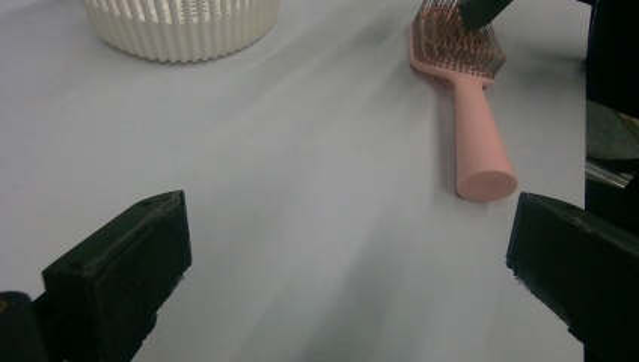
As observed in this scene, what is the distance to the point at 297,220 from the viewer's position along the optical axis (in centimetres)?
16.9

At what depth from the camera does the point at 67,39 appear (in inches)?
9.04

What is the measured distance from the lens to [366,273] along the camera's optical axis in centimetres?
15.8

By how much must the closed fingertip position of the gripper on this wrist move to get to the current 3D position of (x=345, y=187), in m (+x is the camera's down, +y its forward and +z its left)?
(-0.004, 0.074, -0.005)

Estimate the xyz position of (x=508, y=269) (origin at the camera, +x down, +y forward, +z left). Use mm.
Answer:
(46, 171, -99)

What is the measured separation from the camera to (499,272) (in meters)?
0.17

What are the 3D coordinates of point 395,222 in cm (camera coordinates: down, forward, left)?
(2.2, 17.8, -4.1)

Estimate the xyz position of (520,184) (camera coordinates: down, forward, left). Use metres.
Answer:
(0.002, 0.211, -0.130)

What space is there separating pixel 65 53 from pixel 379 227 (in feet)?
0.78

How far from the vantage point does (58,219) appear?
0.493ft

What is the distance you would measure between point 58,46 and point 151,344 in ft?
0.71

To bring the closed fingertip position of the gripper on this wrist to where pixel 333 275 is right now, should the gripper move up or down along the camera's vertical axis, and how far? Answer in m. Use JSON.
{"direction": "down", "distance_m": 0.037}

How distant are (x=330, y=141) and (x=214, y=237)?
0.09 metres

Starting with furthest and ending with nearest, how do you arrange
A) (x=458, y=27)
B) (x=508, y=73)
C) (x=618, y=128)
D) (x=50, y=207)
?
(x=618, y=128)
(x=508, y=73)
(x=458, y=27)
(x=50, y=207)

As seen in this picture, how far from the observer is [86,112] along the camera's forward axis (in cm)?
19.2

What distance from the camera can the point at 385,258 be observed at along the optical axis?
6.45 inches

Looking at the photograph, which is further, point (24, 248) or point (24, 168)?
point (24, 168)

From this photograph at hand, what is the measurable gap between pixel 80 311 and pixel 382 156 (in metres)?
0.18

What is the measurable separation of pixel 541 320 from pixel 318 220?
11.8 centimetres

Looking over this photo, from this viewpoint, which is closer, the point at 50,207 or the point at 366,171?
the point at 50,207

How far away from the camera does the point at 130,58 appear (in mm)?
228

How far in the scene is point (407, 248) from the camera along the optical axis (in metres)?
0.17

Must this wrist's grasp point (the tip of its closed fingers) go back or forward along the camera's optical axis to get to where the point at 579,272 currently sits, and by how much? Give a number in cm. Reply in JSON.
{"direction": "back", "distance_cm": 4.5}

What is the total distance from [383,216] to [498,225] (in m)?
0.07

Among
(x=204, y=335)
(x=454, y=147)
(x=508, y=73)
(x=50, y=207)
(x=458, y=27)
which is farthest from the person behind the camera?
(x=508, y=73)

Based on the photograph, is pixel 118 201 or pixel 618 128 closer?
pixel 118 201

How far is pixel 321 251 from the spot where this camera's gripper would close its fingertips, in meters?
0.06
